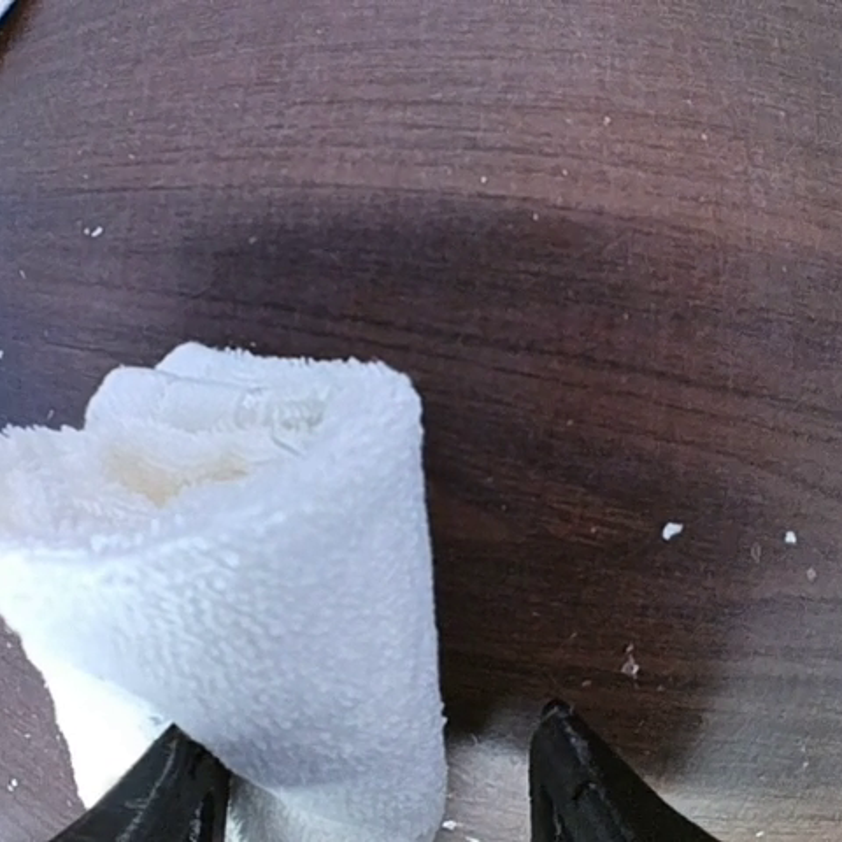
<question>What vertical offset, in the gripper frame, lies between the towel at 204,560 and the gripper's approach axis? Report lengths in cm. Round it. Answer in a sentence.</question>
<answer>For the arm to point straight at the towel at 204,560, its up/down shift in the gripper's own frame is 5 centimetres up.</answer>
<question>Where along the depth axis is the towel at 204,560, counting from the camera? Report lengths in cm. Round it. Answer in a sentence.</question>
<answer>The towel at 204,560 has a depth from the camera of 5 centimetres.</answer>
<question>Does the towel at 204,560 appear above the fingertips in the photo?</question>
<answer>Yes.</answer>
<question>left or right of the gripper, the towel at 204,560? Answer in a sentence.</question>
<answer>The lateral correction needed for the towel at 204,560 is to the left.</answer>
